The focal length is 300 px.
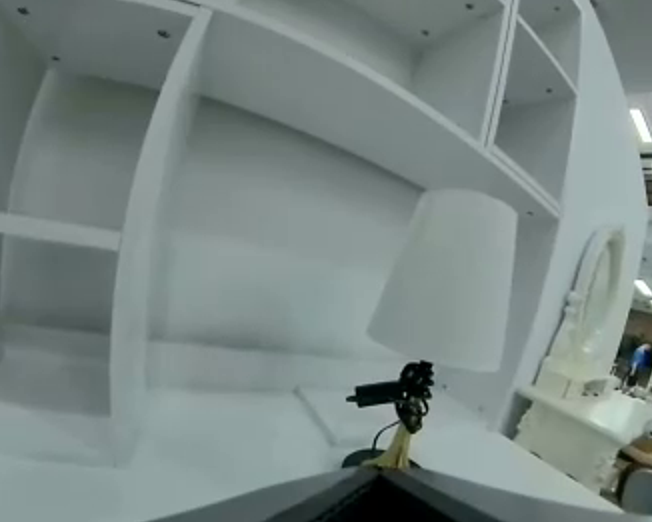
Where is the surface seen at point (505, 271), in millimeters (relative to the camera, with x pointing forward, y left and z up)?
(266, -175, -5)

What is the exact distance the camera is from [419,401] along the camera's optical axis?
0.310m

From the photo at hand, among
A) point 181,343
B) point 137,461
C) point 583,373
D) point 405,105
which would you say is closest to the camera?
point 137,461

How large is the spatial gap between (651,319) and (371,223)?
6.954m

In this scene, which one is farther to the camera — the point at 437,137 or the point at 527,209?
the point at 527,209

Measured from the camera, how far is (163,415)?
1.318 ft

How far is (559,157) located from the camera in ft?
1.805

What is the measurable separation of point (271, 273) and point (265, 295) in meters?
0.044

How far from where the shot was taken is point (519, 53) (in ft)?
1.674

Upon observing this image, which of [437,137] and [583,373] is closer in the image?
[437,137]

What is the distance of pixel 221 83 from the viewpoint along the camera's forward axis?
438 millimetres

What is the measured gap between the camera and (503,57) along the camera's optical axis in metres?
0.425

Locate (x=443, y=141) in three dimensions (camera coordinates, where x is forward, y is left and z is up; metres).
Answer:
(0.432, -0.171, 0.188)

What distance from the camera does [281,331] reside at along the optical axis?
0.597 m

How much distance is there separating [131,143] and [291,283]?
0.370 m

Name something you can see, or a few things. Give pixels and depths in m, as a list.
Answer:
- black joint (399,391): 0.322 m

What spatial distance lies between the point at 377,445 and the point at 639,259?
2400mm

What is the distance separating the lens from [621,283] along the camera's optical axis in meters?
1.299
